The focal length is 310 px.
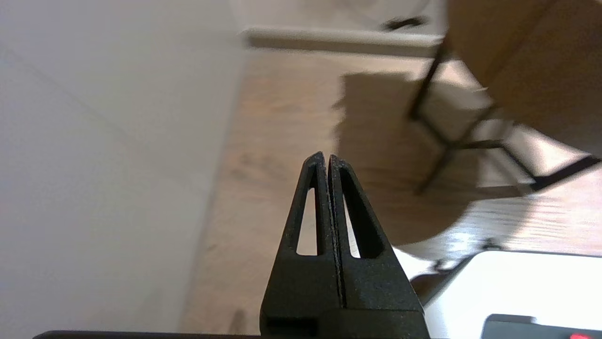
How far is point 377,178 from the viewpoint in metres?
0.885

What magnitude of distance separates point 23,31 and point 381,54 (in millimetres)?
936

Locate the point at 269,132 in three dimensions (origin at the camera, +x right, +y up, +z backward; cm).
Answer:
(-9.9, 12.6, -97.5)

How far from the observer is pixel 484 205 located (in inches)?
32.03

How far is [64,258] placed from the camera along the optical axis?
0.405 meters

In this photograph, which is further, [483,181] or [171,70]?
[483,181]

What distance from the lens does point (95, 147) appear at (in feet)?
1.445

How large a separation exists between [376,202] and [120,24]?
0.689 meters

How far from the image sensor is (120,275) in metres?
0.525

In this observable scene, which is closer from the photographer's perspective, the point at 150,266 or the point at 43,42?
the point at 43,42

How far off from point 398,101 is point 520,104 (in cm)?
62.7

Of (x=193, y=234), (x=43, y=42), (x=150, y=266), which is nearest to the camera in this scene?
(x=43, y=42)

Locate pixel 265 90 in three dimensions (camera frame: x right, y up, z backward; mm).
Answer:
(-118, 277, -1037)

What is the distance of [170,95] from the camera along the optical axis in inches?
24.77

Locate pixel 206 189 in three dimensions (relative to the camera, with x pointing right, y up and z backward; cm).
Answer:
(-26.6, -4.7, -86.2)

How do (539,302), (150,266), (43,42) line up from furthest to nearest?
(150,266) > (539,302) > (43,42)

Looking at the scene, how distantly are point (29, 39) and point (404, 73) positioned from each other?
934 millimetres

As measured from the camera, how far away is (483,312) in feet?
1.502

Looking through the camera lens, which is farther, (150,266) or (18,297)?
(150,266)

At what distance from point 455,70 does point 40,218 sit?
3.543ft

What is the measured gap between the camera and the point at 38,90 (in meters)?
0.348

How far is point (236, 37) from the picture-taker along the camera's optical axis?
0.963 meters

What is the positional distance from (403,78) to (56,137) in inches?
36.33
